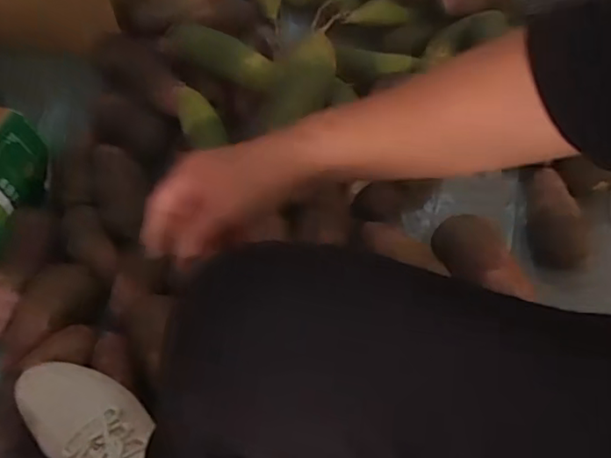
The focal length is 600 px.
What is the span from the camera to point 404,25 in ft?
3.110

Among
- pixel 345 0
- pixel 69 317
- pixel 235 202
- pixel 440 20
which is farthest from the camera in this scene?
pixel 345 0

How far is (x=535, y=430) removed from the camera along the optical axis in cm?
32.9

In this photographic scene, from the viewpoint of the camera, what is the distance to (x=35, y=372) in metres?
0.608

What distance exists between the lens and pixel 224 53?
2.808 ft

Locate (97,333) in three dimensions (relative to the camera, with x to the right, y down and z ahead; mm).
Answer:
(-244, 123, 708)

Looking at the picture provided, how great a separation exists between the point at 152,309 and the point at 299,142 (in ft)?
1.274

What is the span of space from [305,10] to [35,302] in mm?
690

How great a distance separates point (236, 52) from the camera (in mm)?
856

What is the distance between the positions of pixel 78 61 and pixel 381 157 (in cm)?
80.0

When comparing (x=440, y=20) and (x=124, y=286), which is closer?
(x=124, y=286)

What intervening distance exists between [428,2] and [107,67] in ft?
1.683

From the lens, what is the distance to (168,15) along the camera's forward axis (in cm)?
105.8

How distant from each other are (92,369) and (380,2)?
68.3 centimetres

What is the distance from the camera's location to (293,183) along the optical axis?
388 mm

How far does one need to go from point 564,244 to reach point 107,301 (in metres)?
0.577

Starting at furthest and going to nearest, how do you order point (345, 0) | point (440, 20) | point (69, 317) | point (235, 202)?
1. point (345, 0)
2. point (440, 20)
3. point (69, 317)
4. point (235, 202)

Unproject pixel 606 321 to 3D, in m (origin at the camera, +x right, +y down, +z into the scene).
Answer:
(0.197, 0.061, 0.395)

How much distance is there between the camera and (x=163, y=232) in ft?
1.421

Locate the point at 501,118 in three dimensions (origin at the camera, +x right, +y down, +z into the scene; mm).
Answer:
(111, -62, 340)

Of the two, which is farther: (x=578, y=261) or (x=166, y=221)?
(x=578, y=261)

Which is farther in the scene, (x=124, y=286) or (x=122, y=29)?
(x=122, y=29)

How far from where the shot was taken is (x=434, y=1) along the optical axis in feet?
2.994
